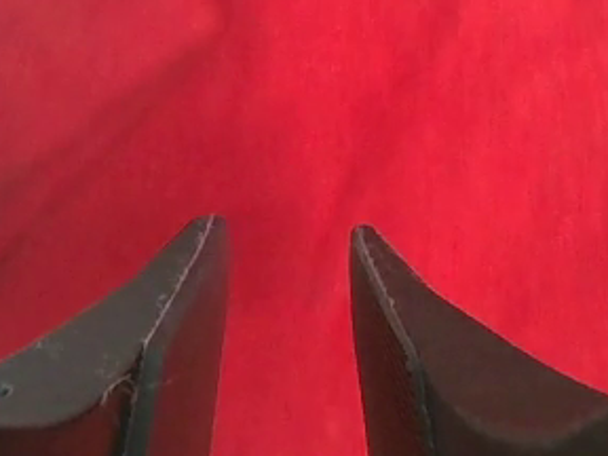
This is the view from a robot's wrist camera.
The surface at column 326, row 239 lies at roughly 7 inches from the camera.
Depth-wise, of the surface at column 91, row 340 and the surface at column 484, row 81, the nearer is the surface at column 91, row 340.
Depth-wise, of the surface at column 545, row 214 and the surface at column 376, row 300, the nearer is the surface at column 376, row 300.
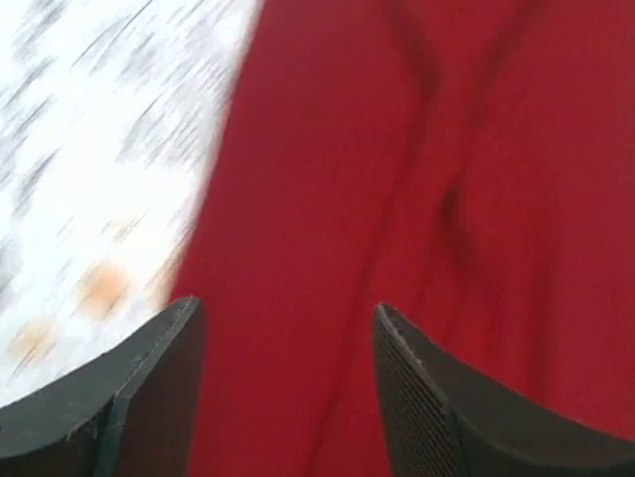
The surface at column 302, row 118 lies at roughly 12 inches from the camera.
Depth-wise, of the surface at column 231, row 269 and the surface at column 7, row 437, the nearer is the surface at column 7, row 437.
